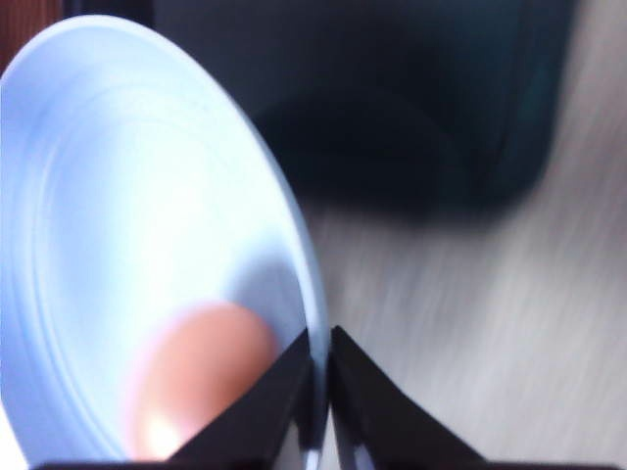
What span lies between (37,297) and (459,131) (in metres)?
0.19

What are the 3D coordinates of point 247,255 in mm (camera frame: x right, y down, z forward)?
(-24, 7, 142)

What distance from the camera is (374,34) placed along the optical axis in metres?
0.16

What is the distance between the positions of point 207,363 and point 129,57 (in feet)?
0.32

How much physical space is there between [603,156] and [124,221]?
0.17 m

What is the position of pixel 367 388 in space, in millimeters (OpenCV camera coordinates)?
(9, 30, 87)

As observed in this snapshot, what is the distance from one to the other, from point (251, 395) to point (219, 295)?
72 mm

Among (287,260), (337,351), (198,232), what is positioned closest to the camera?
(337,351)

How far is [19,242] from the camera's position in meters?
0.20

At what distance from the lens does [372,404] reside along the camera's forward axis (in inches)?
3.18

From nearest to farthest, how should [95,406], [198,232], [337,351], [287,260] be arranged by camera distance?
[337,351] < [287,260] < [198,232] < [95,406]

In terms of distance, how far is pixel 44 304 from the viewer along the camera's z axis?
0.20 meters

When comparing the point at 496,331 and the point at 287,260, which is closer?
the point at 287,260

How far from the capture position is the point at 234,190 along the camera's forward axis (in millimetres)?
141

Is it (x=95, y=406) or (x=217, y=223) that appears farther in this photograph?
(x=95, y=406)

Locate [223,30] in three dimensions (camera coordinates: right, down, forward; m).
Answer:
(-0.044, -0.091, 0.199)

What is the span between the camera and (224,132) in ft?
0.45

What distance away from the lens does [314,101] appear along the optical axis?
7.00 inches

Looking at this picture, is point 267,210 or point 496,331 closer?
point 267,210

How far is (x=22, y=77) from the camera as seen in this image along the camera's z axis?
15.1 cm

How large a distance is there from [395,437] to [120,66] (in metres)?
0.13

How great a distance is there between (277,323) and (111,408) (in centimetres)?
9.3

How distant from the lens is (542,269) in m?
0.14
